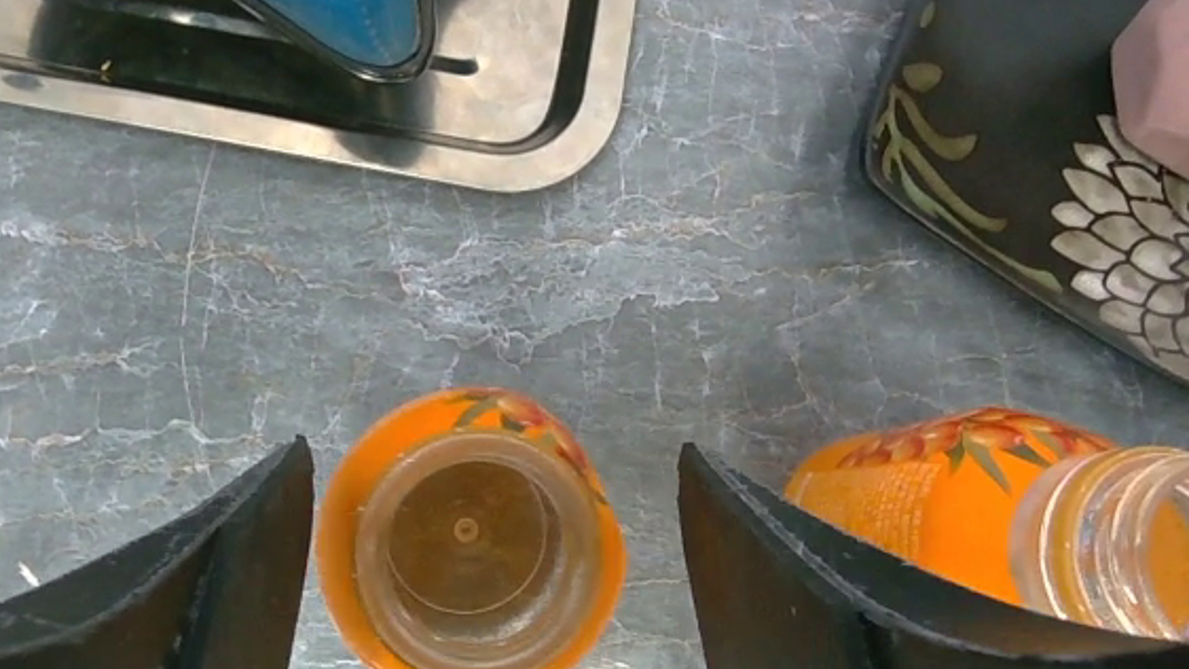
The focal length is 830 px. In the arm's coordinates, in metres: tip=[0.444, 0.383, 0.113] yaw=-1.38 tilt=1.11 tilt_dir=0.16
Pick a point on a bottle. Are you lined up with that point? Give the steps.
Bottle: at (466, 545)
Going straight down, the gripper lands at: (497, 466)
Error right in the picture ≈ -0.006 m
Error up in the picture ≈ -0.013 m
Picture right, in the arm's axes = (cos(yaw), sin(yaw)) = (cos(-1.38), sin(-1.38)) = (0.190, -0.982)
Picture up, in the arm's axes = (-sin(yaw), cos(yaw)) = (0.982, 0.190)
Move = error right × picture right + error up × picture up = -0.006 × (0.190, -0.982) + (-0.013) × (0.982, 0.190) = (-0.014, 0.003) m
New position = tip + move = (0.444, 0.383) + (-0.014, 0.003) = (0.430, 0.386) m
Distance to move = √((-0.014)² + 0.003²) = 0.014 m
Lined up (within 0.02 m)? 0.014 < 0.02, so yes
